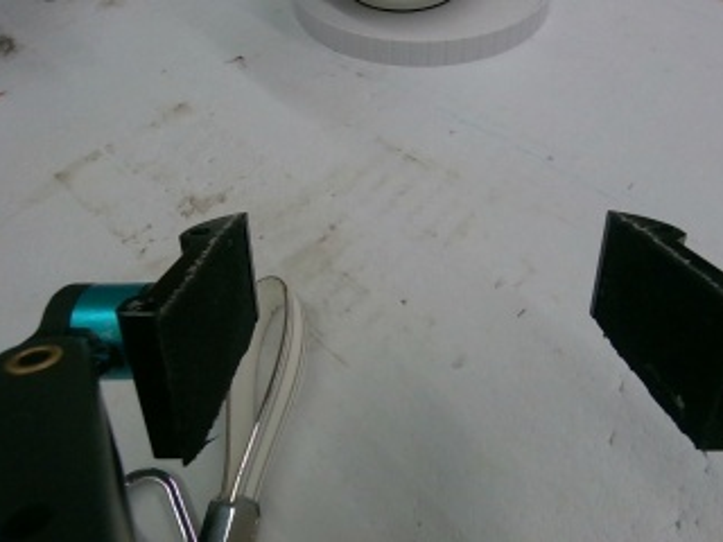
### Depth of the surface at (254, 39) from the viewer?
30.3 cm

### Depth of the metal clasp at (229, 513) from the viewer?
14.2 cm

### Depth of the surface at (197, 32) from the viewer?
31.3 cm

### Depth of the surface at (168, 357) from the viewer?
7.6 cm

